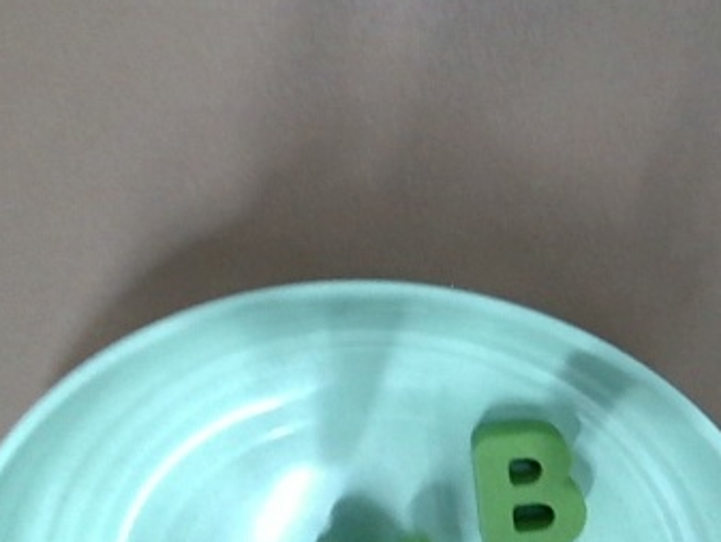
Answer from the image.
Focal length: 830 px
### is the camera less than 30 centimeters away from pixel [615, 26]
Yep.

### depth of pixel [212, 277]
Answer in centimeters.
19.6

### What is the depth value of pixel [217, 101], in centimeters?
18.6

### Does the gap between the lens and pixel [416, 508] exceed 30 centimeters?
Nope.

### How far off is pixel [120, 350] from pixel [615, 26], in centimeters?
12.3

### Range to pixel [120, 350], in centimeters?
17.3

